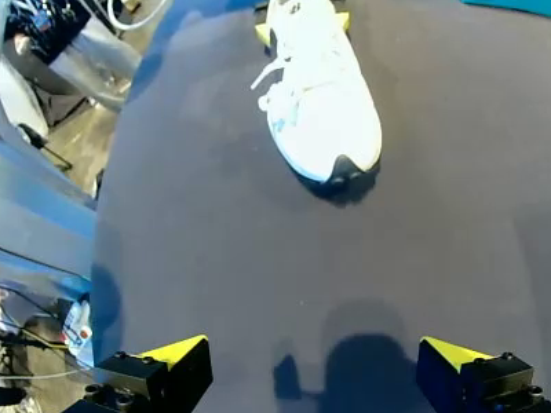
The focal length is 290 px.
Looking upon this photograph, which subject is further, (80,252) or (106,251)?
(80,252)

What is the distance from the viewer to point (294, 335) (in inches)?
9.10

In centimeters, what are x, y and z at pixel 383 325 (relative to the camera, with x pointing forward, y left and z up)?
(21.3, -8.8, -9.8)

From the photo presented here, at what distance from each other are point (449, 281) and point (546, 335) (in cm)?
11.9

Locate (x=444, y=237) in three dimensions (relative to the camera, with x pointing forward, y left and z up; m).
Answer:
(0.225, -0.149, -0.025)

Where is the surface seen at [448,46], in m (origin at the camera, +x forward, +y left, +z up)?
(0.313, -0.232, 0.239)

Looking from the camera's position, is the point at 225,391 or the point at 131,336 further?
the point at 131,336

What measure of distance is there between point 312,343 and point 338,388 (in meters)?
0.046

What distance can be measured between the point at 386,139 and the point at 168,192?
0.833 ft

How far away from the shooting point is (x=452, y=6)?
1.156 ft

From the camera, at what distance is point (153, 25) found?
241.1 centimetres

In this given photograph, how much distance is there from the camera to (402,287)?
22.0 cm

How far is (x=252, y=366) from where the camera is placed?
0.230 meters

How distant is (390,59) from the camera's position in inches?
12.79

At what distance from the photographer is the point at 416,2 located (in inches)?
14.71

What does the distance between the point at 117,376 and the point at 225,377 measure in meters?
0.200

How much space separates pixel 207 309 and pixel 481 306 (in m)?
0.254

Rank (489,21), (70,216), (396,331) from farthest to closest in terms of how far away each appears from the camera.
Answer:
1. (70,216)
2. (489,21)
3. (396,331)

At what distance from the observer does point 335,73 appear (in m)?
0.238

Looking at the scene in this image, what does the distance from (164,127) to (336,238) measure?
29.4 cm

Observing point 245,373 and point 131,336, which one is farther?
point 131,336

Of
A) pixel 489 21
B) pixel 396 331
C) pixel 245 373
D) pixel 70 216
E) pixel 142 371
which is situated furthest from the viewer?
pixel 70 216

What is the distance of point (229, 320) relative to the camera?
0.253 m
